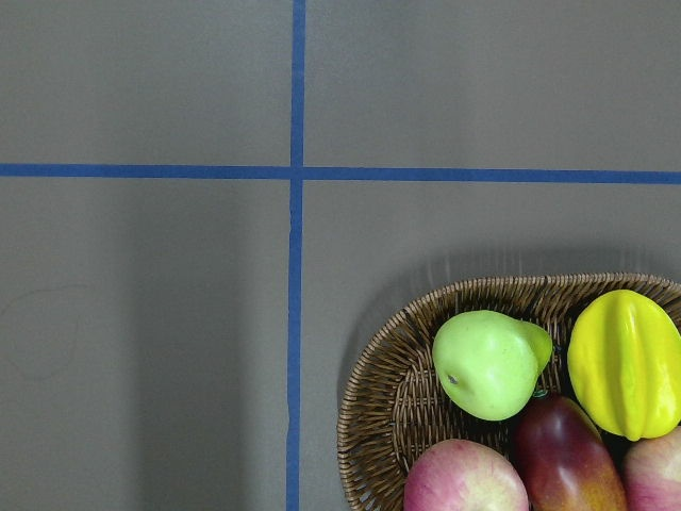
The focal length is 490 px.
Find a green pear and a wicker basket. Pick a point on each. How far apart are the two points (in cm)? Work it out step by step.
Green pear: pixel (491, 356), depth ≈ 32.0 cm
Wicker basket: pixel (396, 412), depth ≈ 37.7 cm
Offset across the image ≈ 7.8 cm
Depth offset = 37.7 - 32.0 = 5.7 cm
Distance = sqrt(offset across the image^2 + depth offset^2) = sqrt(7.8^2 + 5.7^2) = 9.7 cm
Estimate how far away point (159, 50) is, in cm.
38.4
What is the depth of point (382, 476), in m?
0.371
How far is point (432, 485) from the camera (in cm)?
32.1
